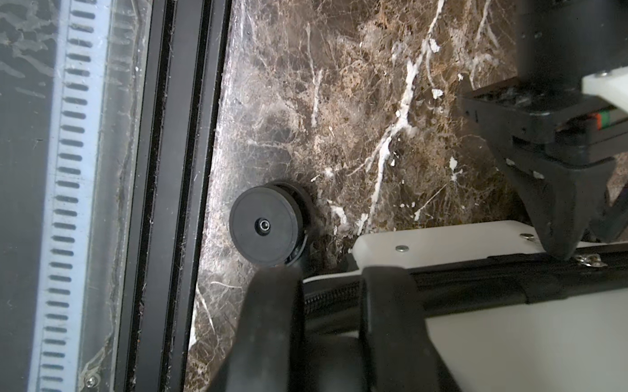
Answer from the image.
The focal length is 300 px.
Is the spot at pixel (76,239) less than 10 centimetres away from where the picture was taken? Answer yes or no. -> no
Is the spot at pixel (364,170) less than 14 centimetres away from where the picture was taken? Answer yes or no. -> no
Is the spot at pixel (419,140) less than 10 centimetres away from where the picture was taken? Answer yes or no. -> no
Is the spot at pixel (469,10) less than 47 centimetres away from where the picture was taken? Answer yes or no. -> yes
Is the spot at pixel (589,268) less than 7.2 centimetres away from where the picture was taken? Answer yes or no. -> no
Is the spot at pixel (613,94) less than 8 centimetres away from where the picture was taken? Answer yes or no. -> no
